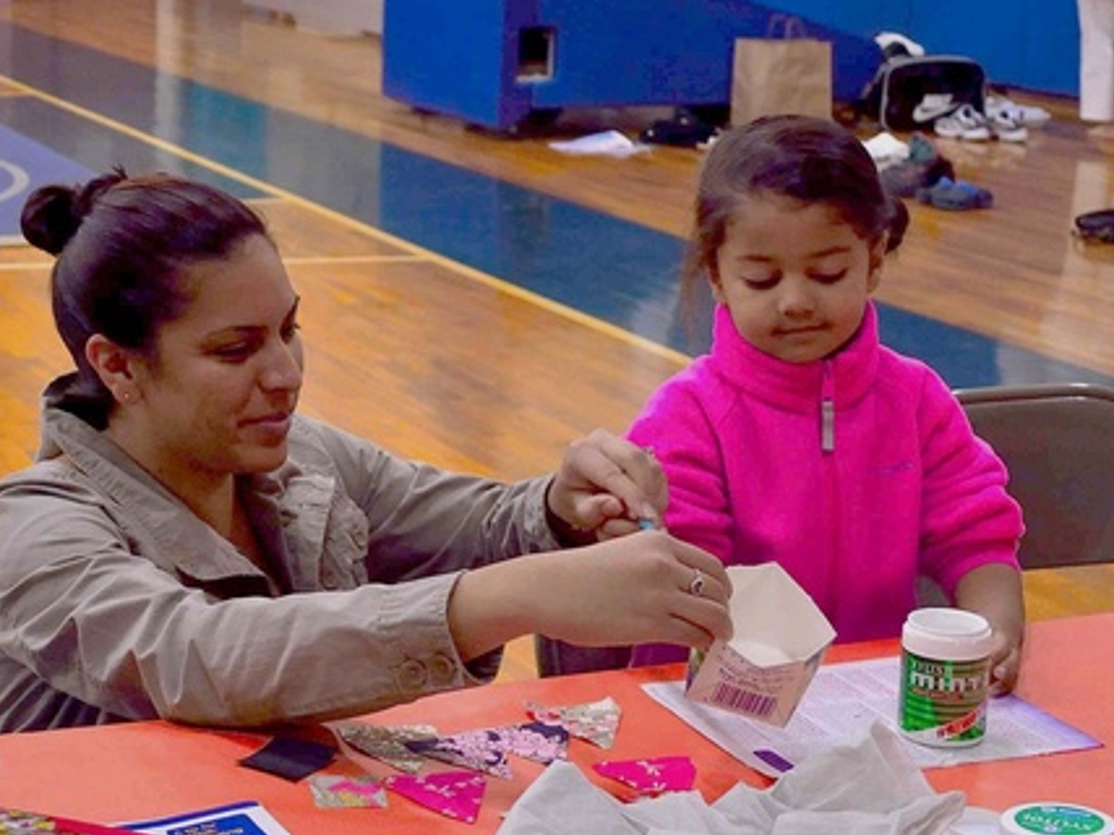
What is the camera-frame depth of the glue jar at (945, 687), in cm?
189.5
